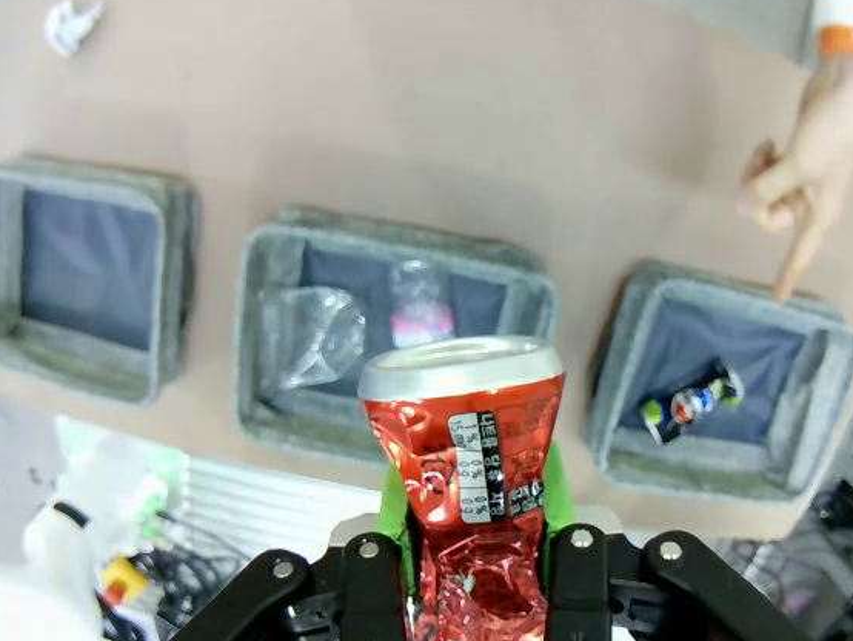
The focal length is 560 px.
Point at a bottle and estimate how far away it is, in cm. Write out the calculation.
Pixel: (421, 284)
Edges: (392, 306), (447, 298)
Size in pixels = √((447 - 392)² + (306 - 298)²) = 56 px
Physical size ≈ 5.2 cm
Depth = focal length · physical size / size in pixels = 560 · 5.2 / 56 = 52.0 cm
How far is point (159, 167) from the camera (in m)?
0.509
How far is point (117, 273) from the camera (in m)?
0.539
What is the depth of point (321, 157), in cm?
51.6
